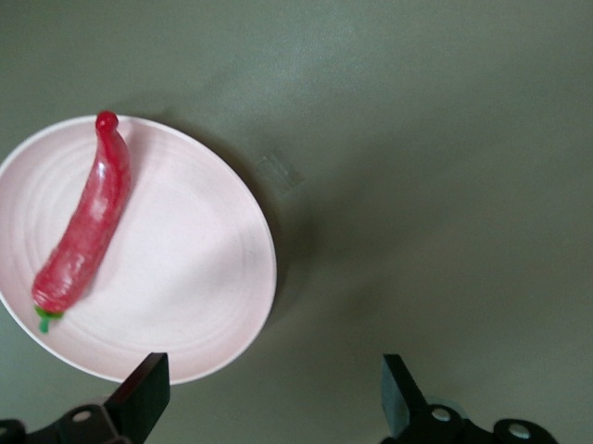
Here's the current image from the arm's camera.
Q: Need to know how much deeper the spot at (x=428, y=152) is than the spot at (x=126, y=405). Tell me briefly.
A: Roughly 13.1 centimeters farther from the camera.
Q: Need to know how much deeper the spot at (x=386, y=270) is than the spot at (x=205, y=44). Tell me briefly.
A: Roughly 4.8 centimeters farther from the camera.
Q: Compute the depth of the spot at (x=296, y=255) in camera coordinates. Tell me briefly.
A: Depth: 26.9 centimeters.
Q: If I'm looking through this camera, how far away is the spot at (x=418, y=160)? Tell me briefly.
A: Estimated at 24.6 centimeters.
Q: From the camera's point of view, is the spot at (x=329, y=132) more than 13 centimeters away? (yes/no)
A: yes
